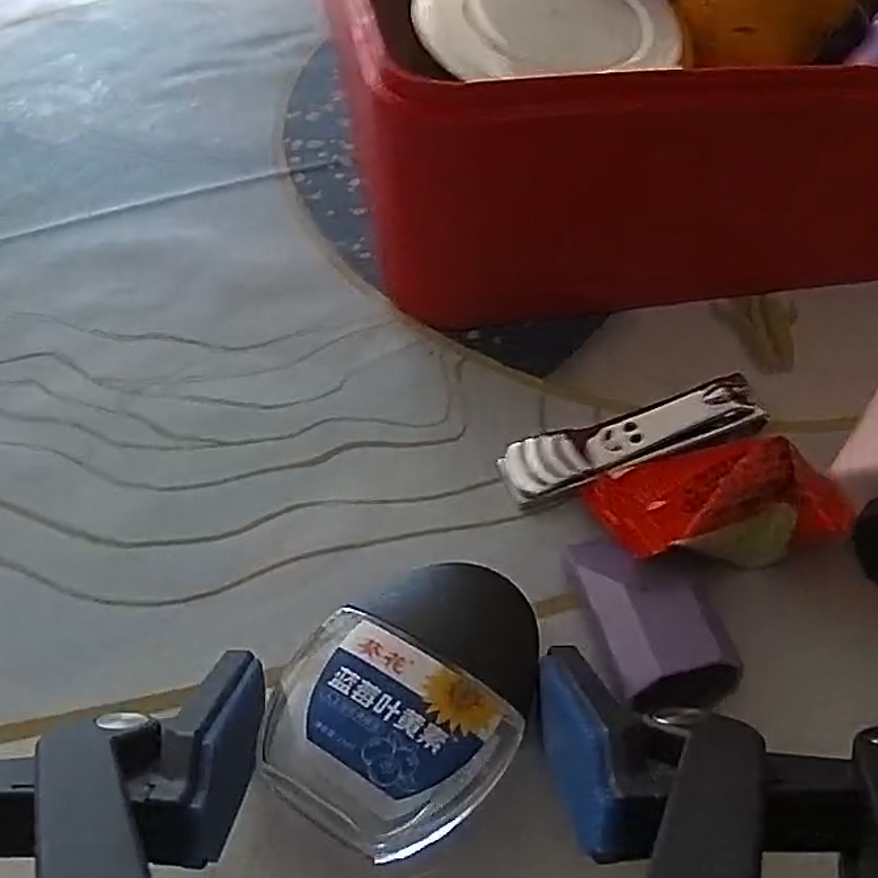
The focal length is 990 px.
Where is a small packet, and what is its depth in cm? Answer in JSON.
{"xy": [748, 503], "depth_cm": 16.6}
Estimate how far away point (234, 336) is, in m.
0.224
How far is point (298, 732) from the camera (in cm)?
14.6
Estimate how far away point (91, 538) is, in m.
0.192
